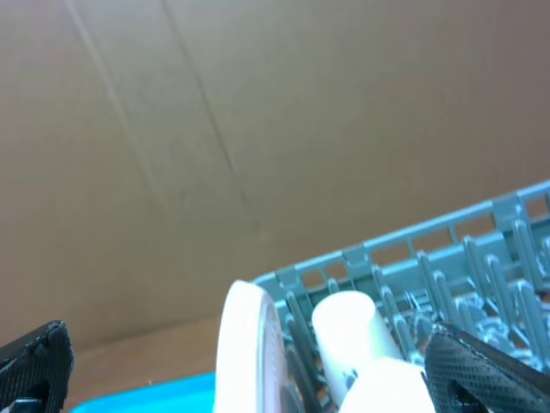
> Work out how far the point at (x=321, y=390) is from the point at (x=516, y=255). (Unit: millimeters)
278
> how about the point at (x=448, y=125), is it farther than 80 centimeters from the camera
No.
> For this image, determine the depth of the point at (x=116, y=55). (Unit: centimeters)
57.8
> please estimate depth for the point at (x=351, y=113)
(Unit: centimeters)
56.5
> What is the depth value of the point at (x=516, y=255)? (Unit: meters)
0.457
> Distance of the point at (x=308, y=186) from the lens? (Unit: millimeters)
606
